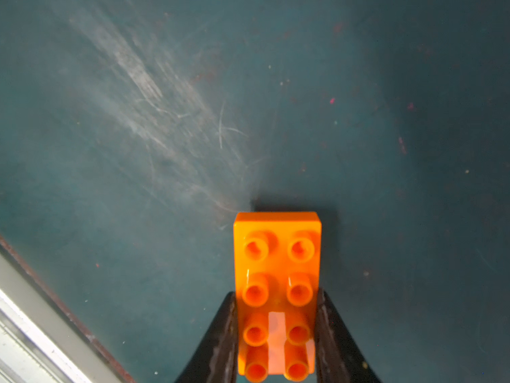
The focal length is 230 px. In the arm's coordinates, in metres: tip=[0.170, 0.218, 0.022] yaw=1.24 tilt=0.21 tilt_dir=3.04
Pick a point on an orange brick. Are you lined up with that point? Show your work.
Orange brick: at (277, 240)
Spot straight below the gripper: (268, 307)
Gap right in the image ≈ 0.004 m
Gap up in the image ≈ 0.034 m
Image right, in the arm's axes = (cos(yaw), sin(yaw)) = (cos(1.24), sin(1.24)) = (0.325, 0.946)
Image up, in the arm's axes = (-sin(yaw), cos(yaw)) = (-0.946, 0.325)
Move = gap right × image right + gap up × image up = 0.004 × (0.325, 0.946) + 0.034 × (-0.946, 0.325) = (-0.031, 0.015) m
Goal = tip + move = (0.170, 0.218) + (-0.031, 0.015) = (0.139, 0.233) m
Length of the move = √((-0.031)² + 0.015²) = 0.034 m
Lined up (within 0.02 m)? 0.034 ≥ 0.02, so no
